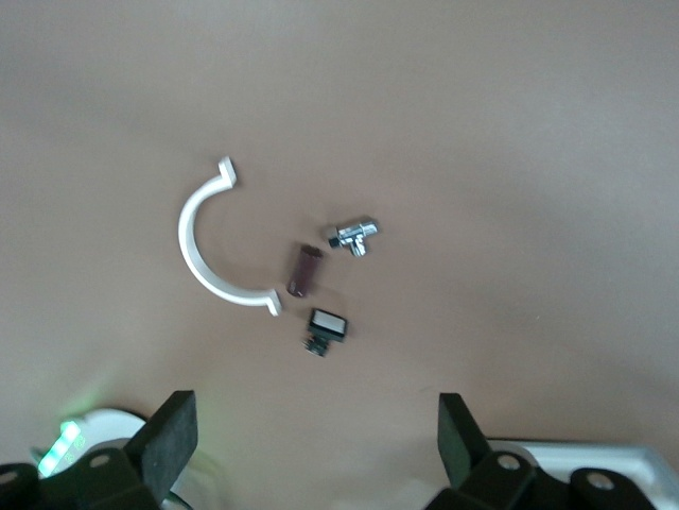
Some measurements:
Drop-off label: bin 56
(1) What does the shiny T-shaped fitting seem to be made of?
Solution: Shiny metal
(2) Please estimate how far the white-faced black switch at (327, 326) lies ahead of the gripper tips along its pointing axis. Report lengths in cm. Roughly is fine.
Solution: 36
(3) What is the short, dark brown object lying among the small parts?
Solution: A small cylinder
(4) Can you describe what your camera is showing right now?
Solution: Four small items, including a white curved piece and a silver fitting, lie on a plain beige surface, with black gripper fingers at the bottom edge and pale objects partly in view behind them.
(5) In 3D, how far are the fingertips from the white C-shaped clip at (187, 234)? Report lengths in cm. Roughly is fine.
Solution: 39
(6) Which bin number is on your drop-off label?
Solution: The label says bin 56.
